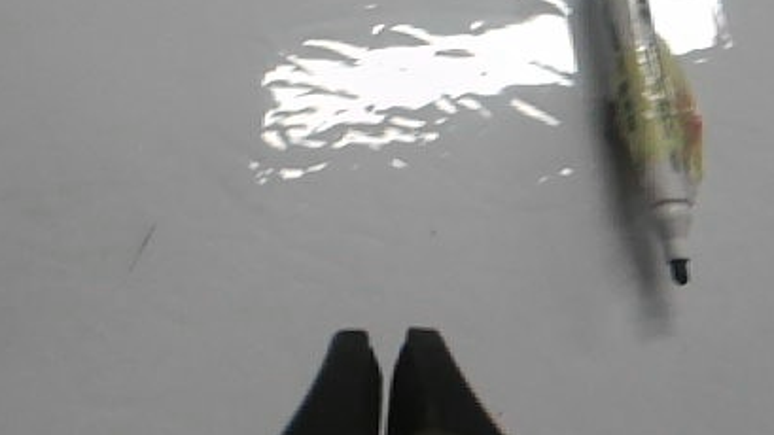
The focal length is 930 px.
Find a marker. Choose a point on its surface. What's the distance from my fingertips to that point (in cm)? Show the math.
Where the fingertips would meet: pixel (382, 397), depth ≈ 11.6 cm
Marker: pixel (659, 123), depth ≈ 30.6 cm
Forward = object depth - fingertip depth = 30.6 - 11.6 = 19.0 cm
Right of the fingertips ≈ 9.0 cm
Down from the fingertips ≈ -3.6 cm
Distance = √(forward² + right² + down²) = √(19.0² + 9.0² + (-3.6)²) = 21.3 cm
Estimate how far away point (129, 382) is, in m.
0.29
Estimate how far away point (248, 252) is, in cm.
30.4
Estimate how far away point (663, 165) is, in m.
0.30
